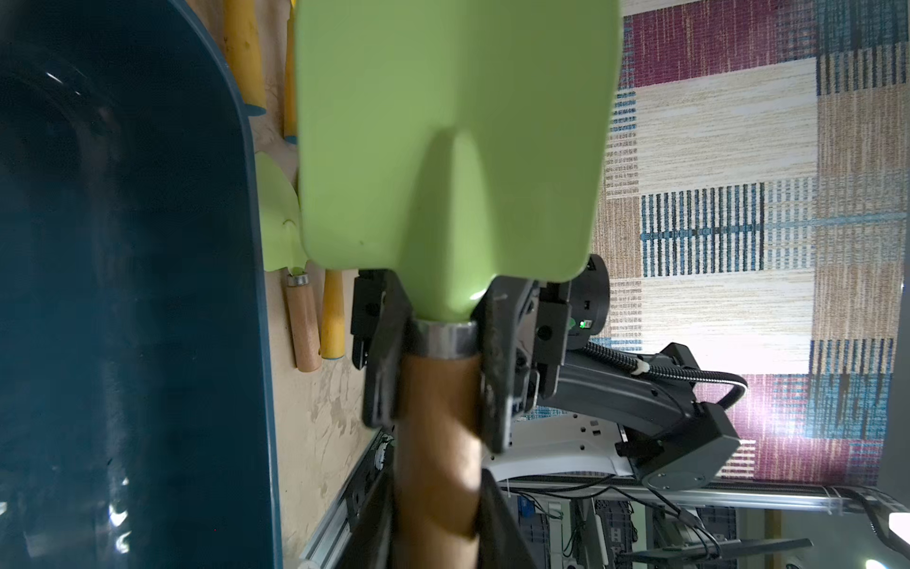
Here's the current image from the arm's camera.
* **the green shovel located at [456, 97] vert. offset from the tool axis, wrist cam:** up 9 centimetres
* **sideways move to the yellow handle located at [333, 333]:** left 11 centimetres
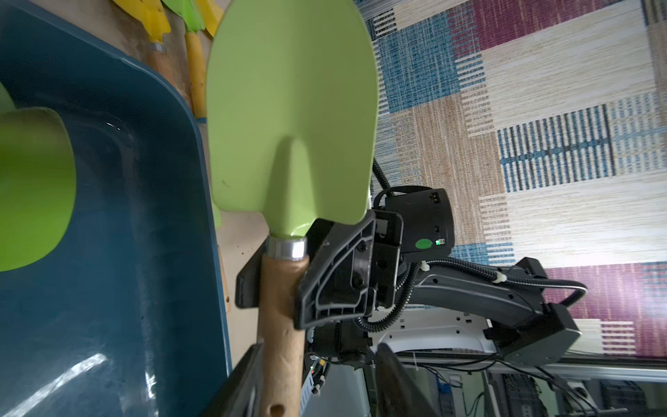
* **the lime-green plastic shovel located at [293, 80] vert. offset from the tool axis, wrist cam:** up 9 centimetres
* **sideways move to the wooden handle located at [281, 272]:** left 2 centimetres
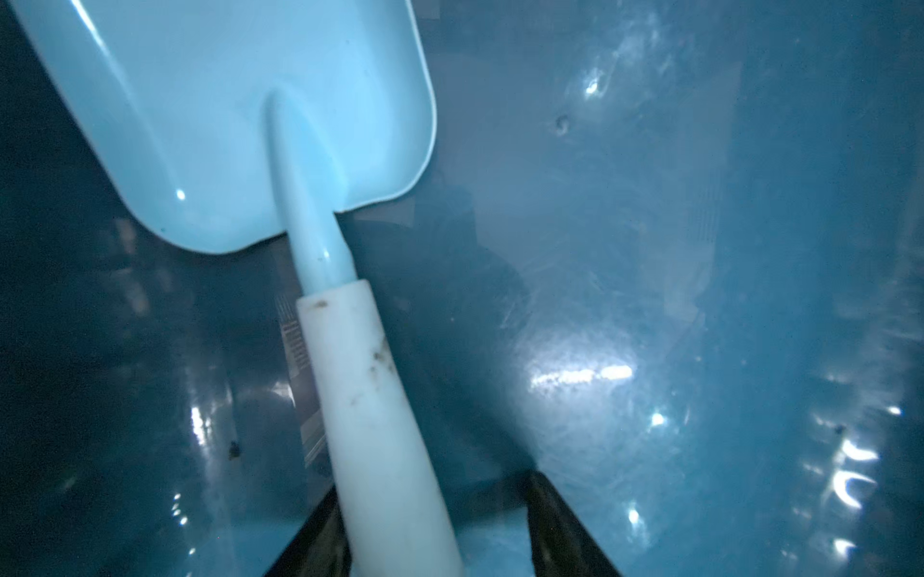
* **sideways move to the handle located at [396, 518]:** left 1 centimetre
